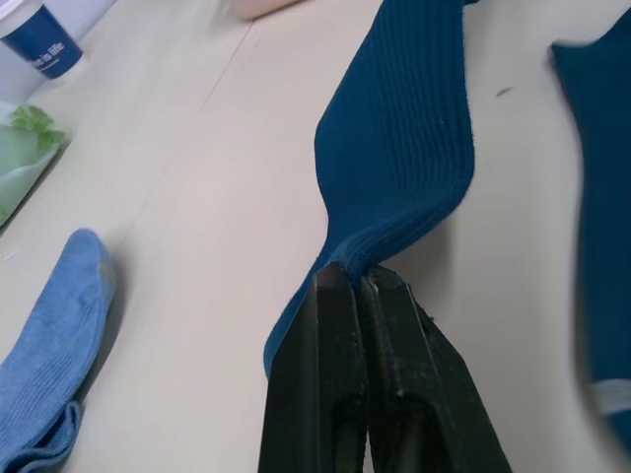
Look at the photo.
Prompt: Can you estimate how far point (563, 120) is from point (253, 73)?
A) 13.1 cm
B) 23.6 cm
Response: B)

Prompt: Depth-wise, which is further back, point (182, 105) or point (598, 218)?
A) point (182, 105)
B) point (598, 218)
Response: A)

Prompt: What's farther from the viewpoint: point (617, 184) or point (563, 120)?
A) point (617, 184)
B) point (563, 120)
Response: B)

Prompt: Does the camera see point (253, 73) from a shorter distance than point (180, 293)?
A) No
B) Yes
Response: A)

